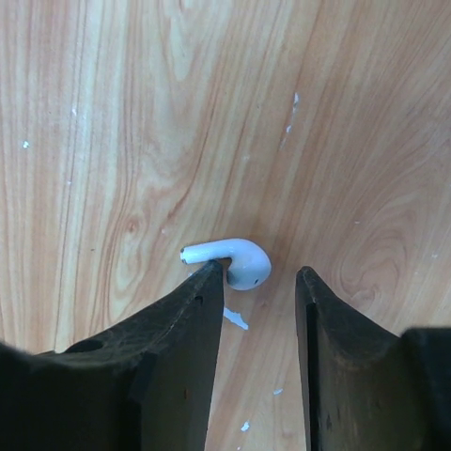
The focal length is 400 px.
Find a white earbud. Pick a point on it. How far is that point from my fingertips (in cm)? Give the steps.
Where the fingertips would meet: at (257, 272), depth ≈ 14.9 cm
White earbud: at (249, 270), depth ≈ 15.1 cm
Forward = object depth − fingertip depth = 15.1 − 14.9 = 0.2 cm
Right of the fingertips ≈ -0.3 cm
Down from the fingertips ≈ 0.0 cm
Straight-line distance = √(forward² + right² + down²) = √(0.2² + (-0.3)² + 0.0²) = 0.4 cm
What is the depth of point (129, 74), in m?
0.121
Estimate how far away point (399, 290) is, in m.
0.162
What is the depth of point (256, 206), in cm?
14.2
